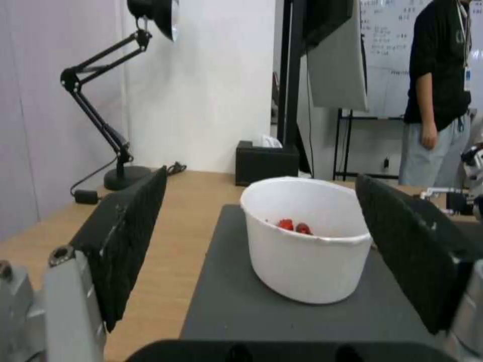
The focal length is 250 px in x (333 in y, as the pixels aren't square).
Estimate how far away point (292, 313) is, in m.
0.358
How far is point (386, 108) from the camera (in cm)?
266.9
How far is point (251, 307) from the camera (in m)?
0.370
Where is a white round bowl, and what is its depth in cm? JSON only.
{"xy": [316, 269], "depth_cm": 34.4}
